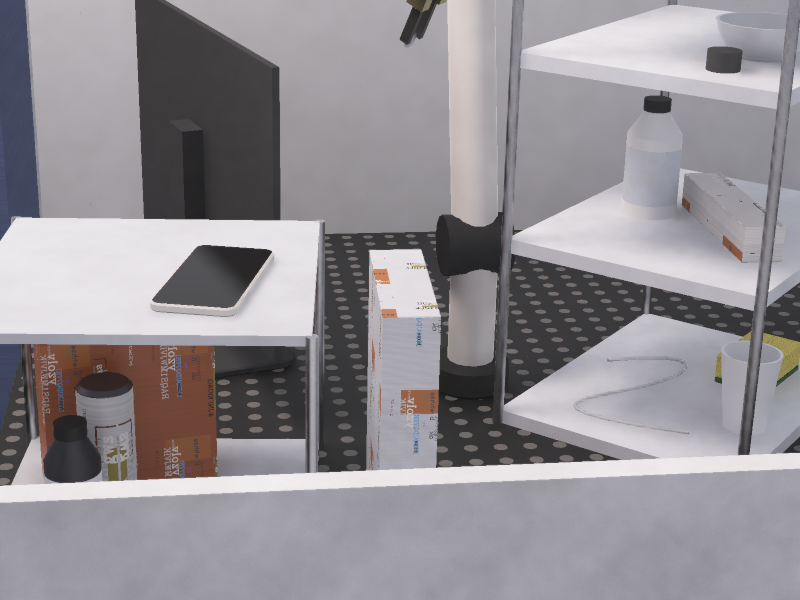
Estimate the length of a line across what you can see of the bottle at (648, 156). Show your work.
Actual span ≈ 6.0 cm
Edges: (625, 155), (680, 159)
Apparent span = √((680 − 625)² + (159 − 155)²) = 55 px
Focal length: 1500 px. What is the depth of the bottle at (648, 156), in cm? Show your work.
Depth = focal length × actual span / apparent span = 1500 × 6.0 / 55 = 163.6 cm
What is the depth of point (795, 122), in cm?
231.3
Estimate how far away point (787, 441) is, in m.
1.623
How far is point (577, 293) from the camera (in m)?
2.061
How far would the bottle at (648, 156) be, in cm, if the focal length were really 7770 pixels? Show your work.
Depth = focal length × actual span / apparent span = 7770 × 6.0 / 55 = 847.6 cm
